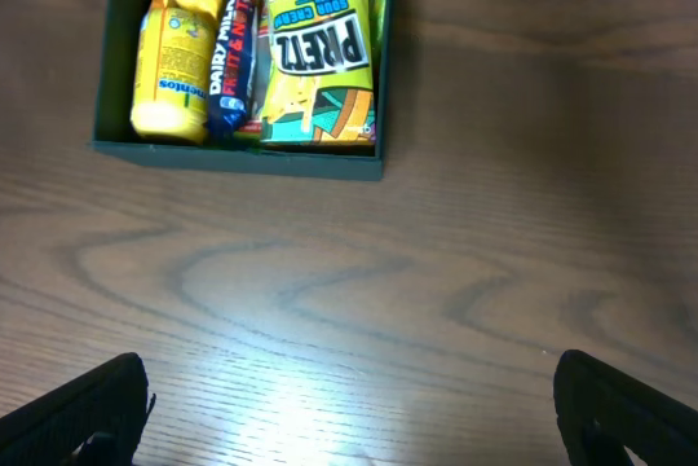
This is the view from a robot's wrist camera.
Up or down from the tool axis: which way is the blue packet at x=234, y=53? up
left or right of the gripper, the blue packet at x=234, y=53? left
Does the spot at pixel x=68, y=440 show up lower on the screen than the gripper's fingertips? yes
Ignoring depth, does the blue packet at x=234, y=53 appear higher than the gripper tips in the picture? yes
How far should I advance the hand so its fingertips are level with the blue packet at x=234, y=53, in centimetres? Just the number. 25.9
